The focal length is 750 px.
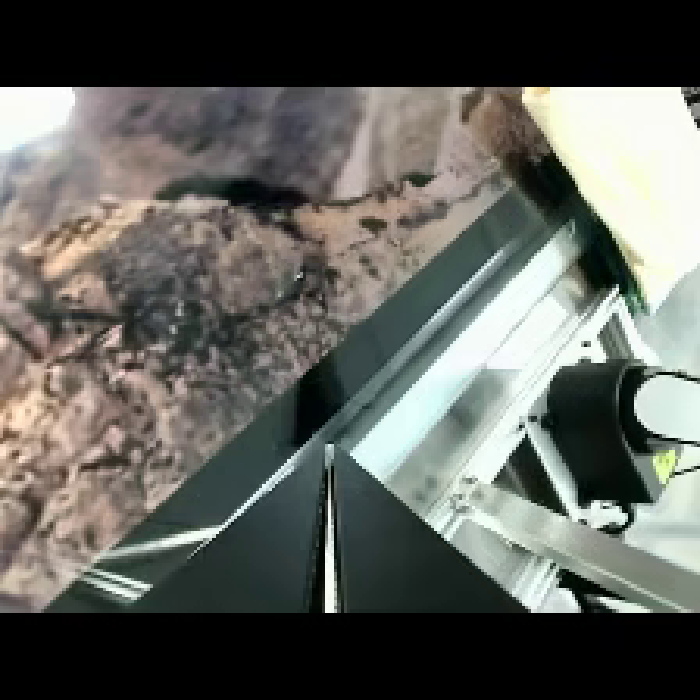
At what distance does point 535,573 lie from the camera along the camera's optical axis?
2.284 ft

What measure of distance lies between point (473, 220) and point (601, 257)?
22.5 centimetres

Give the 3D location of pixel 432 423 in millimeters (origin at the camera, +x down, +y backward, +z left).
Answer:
(53, -641, -91)

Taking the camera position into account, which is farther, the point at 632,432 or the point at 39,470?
the point at 632,432

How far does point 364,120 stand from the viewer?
0.610m

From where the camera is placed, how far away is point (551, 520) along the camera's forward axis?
54.4 cm

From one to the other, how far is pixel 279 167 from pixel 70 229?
6.75 inches

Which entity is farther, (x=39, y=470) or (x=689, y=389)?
(x=689, y=389)

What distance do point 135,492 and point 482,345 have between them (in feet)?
1.182

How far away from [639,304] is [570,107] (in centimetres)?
26.7

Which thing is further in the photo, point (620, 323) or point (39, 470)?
point (620, 323)

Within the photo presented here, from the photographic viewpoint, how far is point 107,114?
1.511 feet

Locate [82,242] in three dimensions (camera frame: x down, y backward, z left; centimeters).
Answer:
(-7.1, -44.8, 14.5)

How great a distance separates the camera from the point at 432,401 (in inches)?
25.33

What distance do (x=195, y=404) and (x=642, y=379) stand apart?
0.404 meters

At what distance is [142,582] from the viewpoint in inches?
18.34

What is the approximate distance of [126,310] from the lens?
46.6 cm

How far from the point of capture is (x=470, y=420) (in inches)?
26.54

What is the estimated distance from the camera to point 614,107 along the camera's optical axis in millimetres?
730

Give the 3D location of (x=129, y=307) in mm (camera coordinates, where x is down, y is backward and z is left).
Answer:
(-34, -468, 123)

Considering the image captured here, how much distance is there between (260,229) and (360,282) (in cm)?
10.3
